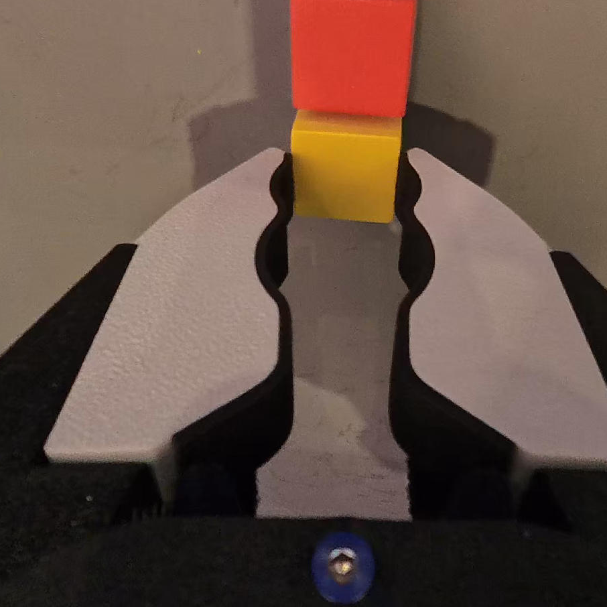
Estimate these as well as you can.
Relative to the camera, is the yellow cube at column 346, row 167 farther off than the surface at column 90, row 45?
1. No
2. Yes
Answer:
1
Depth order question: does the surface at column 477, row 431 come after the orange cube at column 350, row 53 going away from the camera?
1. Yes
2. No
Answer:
2
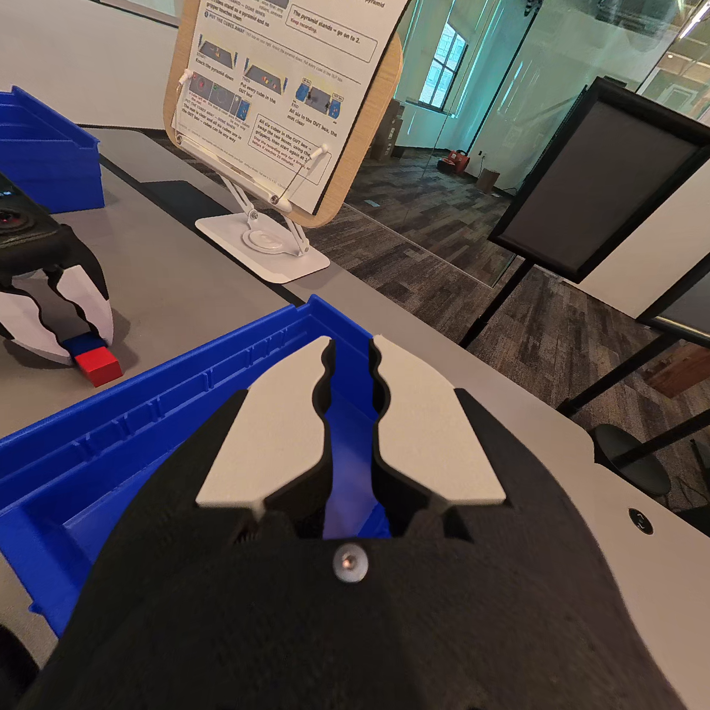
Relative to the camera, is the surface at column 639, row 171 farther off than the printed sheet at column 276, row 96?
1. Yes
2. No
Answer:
1
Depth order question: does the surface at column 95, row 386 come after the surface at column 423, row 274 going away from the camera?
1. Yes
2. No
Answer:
2
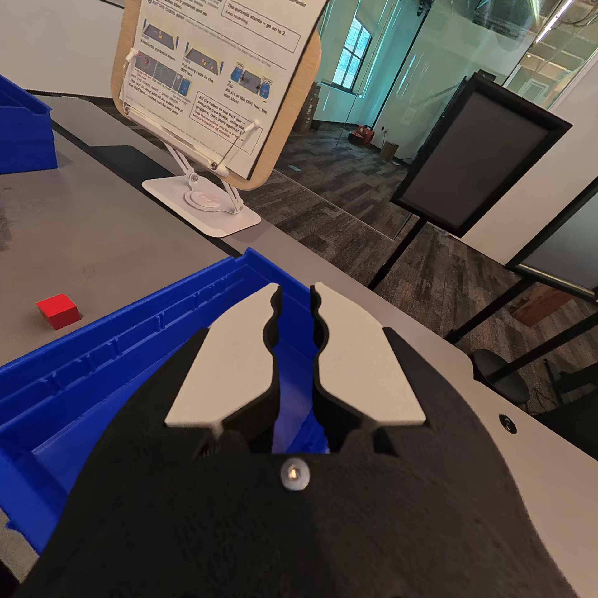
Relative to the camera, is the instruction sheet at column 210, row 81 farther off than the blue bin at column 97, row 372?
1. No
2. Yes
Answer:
2
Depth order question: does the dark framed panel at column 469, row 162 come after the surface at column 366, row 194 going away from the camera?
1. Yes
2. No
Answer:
2
